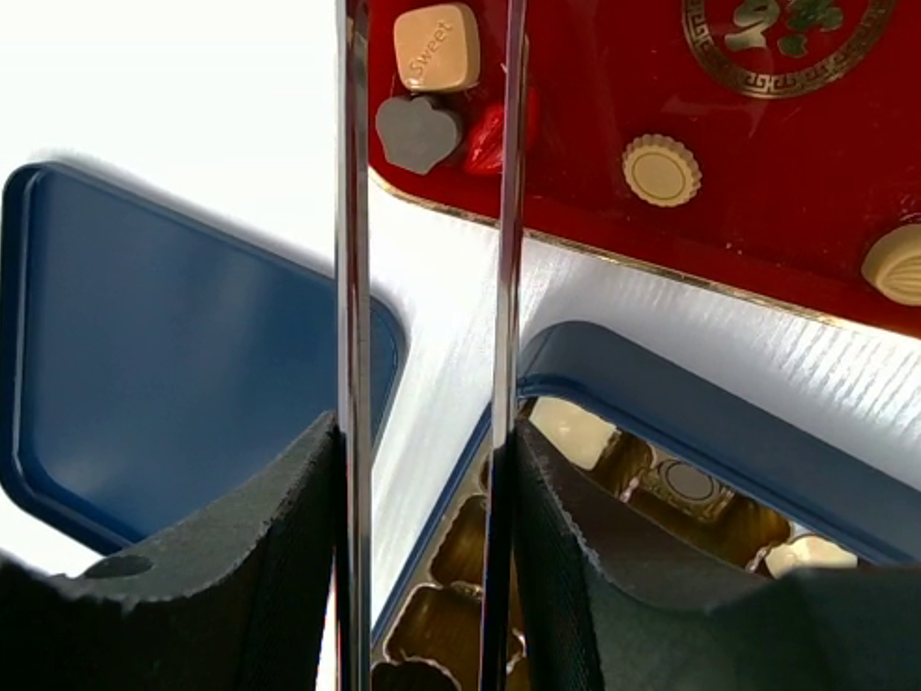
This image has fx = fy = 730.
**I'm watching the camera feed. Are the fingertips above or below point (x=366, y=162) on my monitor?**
below

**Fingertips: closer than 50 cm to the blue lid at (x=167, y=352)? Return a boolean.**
true

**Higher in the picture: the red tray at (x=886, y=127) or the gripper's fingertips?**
the red tray at (x=886, y=127)

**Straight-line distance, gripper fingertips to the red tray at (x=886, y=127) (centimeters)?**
16.1 cm

